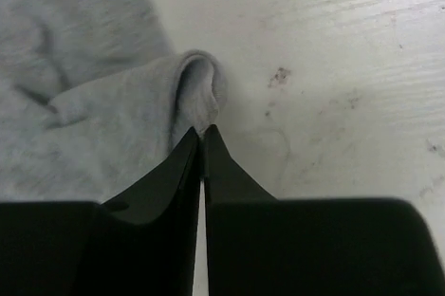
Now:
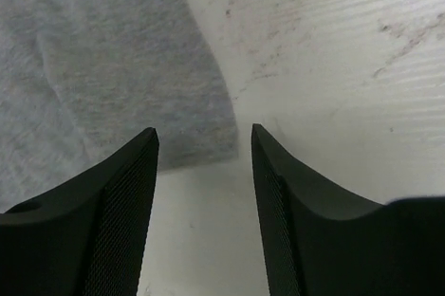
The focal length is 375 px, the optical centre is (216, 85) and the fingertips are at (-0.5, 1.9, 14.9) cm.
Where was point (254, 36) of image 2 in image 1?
[297, 140]
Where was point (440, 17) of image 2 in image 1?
out of view
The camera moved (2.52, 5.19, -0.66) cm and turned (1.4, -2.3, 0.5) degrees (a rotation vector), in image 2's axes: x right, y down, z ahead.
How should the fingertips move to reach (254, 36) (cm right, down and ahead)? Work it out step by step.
Same point in image 1: (297, 140)
Lens distortion: small
With the camera's turn undone = (297, 140) rotated by (-1.4, 2.3, -0.5) degrees = (314, 149)
Parallax in y = 149 - 36 = 113 px
Pixels from centre = 149 - 85 = 64 px
Depth = (focal length × move down - pixels from centre × move ahead) / parallax = (375 × 5.19 - 64 × (-0.66)) / 113 = (1946.25 - (-42.24)) / 113 = 1988.49 / 113 = 17.6 cm
Right of the camera = (x - centre x) × depth / focal length = (254 - 216) × 17.6 / 375 = 1.8 cm
Down from the camera = (y - centre y) × depth / focal length = (36 - 85) × 17.6 / 375 = -2.3 cm
From the fingertips = (right, down, depth) - fingertips = (1.8, -2.3, 17.6) - (-0.5, 1.9, 14.9) = (2.3, -4.2, 2.7) cm
Would the fingertips close on that exact spot? no
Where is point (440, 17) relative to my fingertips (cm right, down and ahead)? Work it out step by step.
Same point in image 1: out of view, so can't triangulate
Depth by eye ≈ 14.5 cm
Right of the camera ≈ 8.8 cm
Down from the camera ≈ -2.7 cm
From the fingertips = (right, down, depth) - fingertips = (8.8, -2.7, 14.5) - (-0.5, 1.9, 14.9) = (9.3, -4.6, -0.4) cm
Would the fingertips close on that exact spot? no
